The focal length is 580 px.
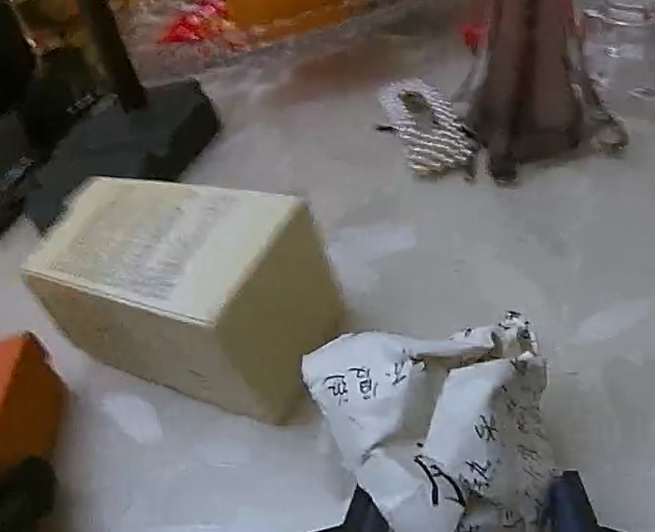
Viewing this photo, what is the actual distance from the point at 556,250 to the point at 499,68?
0.262 feet

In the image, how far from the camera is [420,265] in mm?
189

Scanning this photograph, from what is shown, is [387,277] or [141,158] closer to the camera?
[387,277]

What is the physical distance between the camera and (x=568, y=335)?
15.3 cm

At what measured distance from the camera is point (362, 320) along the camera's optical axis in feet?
0.587

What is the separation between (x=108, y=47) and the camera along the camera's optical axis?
0.279 metres

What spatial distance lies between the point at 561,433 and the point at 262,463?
0.082m

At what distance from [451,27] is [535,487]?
0.982 ft

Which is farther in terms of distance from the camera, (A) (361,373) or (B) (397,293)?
(B) (397,293)

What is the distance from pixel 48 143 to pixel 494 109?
280 millimetres

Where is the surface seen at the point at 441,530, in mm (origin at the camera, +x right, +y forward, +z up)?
(20, 97, -49)

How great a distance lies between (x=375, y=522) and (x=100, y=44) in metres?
0.278

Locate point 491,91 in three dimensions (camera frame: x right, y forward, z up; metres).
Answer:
(0.062, 0.216, 0.071)

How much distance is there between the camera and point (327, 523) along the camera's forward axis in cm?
13.5

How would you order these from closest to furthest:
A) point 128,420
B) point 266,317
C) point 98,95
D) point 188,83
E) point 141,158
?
point 266,317, point 128,420, point 141,158, point 188,83, point 98,95

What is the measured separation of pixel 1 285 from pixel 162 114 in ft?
0.398

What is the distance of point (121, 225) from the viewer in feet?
0.561

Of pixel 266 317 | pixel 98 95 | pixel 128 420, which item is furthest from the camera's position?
pixel 98 95

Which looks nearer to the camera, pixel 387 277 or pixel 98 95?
pixel 387 277

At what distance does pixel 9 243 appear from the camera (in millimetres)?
296

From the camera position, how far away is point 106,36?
27.6cm

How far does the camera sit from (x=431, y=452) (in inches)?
4.06

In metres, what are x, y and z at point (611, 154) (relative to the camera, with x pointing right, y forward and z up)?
(0.110, 0.207, 0.048)
